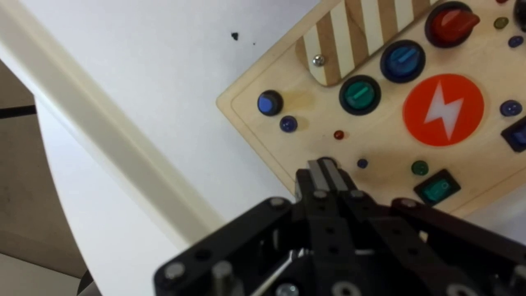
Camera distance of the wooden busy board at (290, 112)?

18.2 cm.

